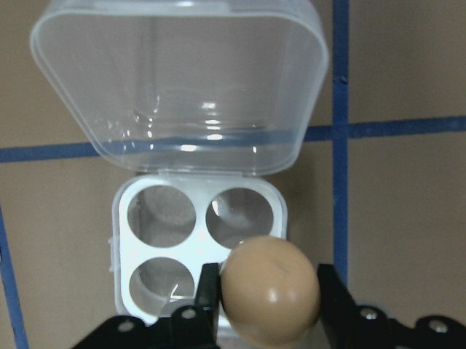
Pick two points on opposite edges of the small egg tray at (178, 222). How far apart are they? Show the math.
Real span ≈ 10.3 cm
Edge pixels: (112, 270), (255, 178)
Span in the image = √((255 - 112)² + (270 - 178)²) = 170 px
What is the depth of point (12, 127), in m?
0.224
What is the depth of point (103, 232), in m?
0.236
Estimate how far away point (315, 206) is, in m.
0.230
